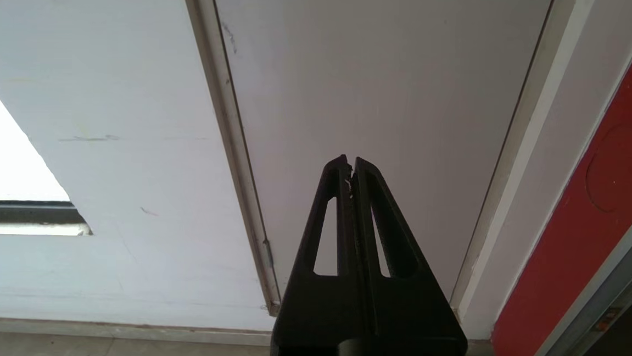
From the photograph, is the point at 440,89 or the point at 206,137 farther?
the point at 206,137

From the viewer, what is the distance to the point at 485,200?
77.0cm

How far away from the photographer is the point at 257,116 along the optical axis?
685mm

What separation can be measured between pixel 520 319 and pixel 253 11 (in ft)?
2.926

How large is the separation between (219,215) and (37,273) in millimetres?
679

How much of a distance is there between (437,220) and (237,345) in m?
0.816

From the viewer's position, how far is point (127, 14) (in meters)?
0.557

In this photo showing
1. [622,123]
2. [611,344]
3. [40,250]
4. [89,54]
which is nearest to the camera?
[622,123]

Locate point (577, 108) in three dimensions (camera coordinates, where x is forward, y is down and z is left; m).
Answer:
(0.583, -0.114, -0.430)

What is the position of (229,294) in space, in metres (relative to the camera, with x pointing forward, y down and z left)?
(1.038, 0.340, 0.252)

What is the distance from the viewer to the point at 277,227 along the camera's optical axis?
878 mm

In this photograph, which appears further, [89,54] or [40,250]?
[40,250]

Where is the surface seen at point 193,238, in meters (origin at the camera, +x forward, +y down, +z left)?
(0.885, 0.149, 0.303)

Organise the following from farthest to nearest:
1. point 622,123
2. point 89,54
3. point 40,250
point 40,250
point 89,54
point 622,123

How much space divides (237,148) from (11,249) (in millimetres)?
774

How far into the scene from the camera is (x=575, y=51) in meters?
0.528

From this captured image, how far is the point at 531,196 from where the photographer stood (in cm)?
70.6

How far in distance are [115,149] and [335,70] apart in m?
0.470

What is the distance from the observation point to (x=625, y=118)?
1.760 feet

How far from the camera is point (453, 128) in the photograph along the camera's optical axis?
0.665 meters

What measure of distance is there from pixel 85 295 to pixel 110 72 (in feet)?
2.705

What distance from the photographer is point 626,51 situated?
52.1 cm
